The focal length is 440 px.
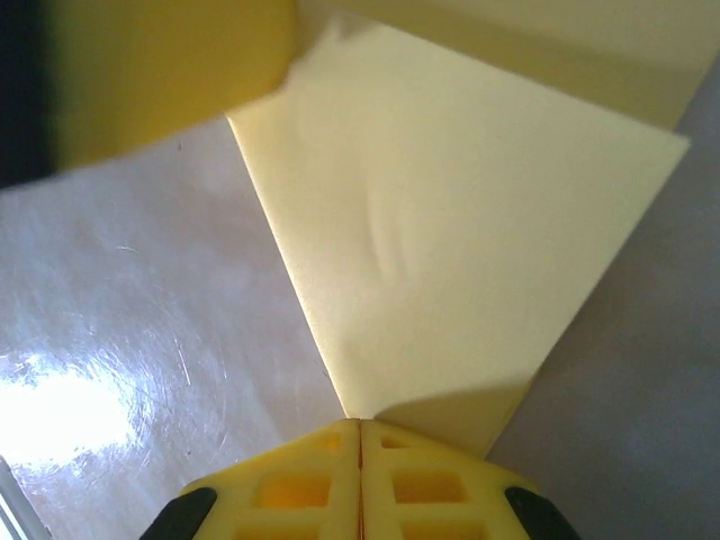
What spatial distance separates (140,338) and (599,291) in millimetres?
123

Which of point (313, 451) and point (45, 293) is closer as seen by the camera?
point (313, 451)

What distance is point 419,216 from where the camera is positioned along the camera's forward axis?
0.251ft

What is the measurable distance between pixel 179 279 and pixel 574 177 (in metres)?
0.097

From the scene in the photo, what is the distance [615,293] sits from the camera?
6.5cm

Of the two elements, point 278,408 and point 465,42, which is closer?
point 465,42

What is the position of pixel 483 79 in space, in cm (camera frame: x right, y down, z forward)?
(1.9, -3.0, 6.7)

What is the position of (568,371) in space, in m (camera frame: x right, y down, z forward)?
(0.033, 0.016, 0.070)

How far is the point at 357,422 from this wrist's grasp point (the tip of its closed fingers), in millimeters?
9

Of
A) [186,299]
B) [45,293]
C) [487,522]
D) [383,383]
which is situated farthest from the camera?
[45,293]

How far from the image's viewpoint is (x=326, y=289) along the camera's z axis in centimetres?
9.1

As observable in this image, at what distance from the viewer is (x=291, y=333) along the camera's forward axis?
100 millimetres

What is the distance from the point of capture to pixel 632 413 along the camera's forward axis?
0.067 metres

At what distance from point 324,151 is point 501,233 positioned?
0.036m

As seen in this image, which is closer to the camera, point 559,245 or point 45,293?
point 559,245

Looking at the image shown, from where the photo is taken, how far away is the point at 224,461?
0.122 m

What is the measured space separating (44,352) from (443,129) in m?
0.176

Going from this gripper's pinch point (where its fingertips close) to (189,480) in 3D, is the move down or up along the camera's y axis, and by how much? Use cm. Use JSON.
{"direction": "down", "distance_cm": 2.7}

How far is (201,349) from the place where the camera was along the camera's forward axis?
0.388 feet

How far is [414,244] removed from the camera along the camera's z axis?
0.256 ft

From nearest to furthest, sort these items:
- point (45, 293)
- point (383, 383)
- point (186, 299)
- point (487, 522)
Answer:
point (487, 522)
point (383, 383)
point (186, 299)
point (45, 293)

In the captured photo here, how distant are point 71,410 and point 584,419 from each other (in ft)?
0.580

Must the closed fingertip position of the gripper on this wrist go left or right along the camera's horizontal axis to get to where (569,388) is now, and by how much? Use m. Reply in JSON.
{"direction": "right", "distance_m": 0.033}

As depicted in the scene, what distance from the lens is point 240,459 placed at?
0.388 feet

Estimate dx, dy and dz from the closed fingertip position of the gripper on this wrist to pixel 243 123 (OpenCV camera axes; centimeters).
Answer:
(-2.6, -6.8, 0.1)

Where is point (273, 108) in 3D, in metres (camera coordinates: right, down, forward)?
(-0.017, -0.033, 0.087)
